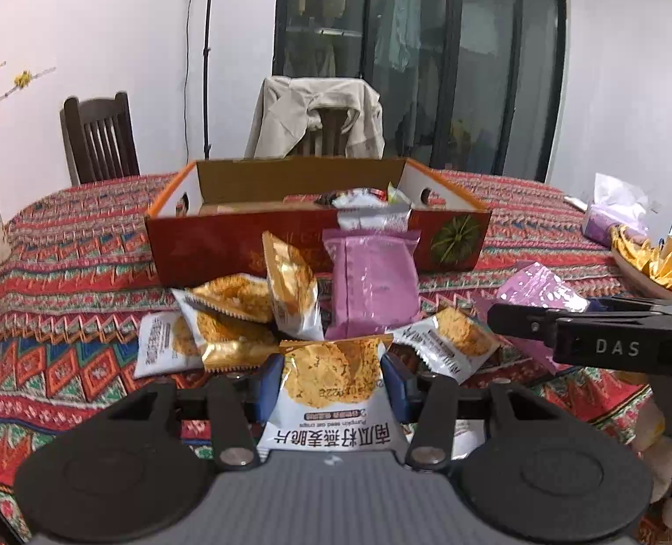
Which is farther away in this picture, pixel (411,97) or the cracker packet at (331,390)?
pixel (411,97)
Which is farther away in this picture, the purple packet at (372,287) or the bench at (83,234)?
the bench
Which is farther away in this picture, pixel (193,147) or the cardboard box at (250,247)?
pixel (193,147)
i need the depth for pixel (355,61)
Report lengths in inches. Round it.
~72 in
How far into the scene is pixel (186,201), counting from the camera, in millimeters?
~365 mm
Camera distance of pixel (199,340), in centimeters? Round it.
~18 cm
